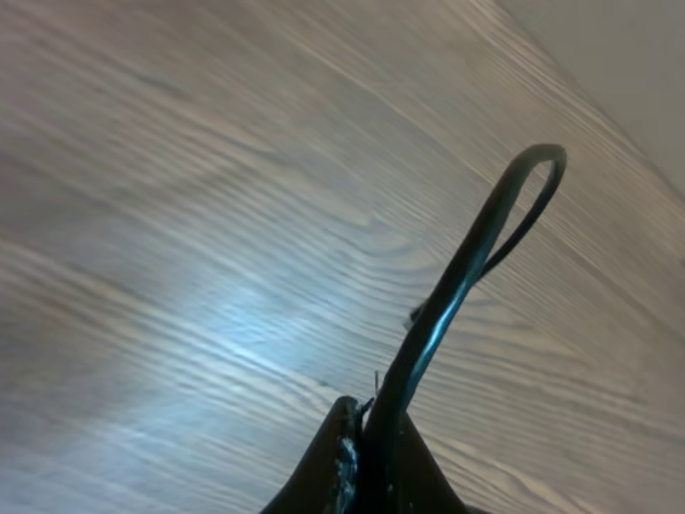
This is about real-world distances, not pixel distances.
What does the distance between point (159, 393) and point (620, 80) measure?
0.488 m

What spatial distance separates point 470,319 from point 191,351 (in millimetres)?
216

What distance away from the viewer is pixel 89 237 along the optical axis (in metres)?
0.266

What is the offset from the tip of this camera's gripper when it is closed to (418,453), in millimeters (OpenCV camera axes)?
(6, -5, -27)

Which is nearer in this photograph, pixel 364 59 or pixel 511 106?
pixel 364 59

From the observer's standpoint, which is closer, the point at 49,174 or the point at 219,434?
the point at 49,174

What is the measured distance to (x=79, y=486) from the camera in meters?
0.254

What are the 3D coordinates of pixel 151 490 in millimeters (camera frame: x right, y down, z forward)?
(-107, 132, 268)

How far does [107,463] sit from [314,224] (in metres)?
0.185

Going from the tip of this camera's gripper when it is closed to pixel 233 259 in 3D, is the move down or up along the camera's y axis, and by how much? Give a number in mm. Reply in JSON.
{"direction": "up", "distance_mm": 33}

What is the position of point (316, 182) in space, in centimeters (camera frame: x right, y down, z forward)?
(-1.8, -5.2, 32.7)

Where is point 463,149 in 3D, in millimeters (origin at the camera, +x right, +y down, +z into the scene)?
(103, -91, 388)

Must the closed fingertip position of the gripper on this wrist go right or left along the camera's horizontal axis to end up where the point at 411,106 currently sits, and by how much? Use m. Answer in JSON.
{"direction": "right", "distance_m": 0.050}

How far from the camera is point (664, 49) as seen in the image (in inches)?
15.59

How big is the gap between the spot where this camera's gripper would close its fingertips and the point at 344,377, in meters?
0.234

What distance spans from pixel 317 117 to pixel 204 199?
0.100 meters

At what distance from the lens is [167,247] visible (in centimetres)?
28.3

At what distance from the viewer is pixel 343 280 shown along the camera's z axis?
329 mm

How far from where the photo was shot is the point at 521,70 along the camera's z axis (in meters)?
0.427

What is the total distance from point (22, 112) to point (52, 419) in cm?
16.3

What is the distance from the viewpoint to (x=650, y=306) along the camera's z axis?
0.486 m

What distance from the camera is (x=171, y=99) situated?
0.953 ft

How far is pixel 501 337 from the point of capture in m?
0.388

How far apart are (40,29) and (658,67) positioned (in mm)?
488

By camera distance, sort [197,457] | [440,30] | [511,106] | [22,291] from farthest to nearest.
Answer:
[511,106] > [440,30] > [197,457] > [22,291]

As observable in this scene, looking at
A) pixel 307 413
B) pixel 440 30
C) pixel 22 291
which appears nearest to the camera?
pixel 22 291

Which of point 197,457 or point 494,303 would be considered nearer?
point 197,457
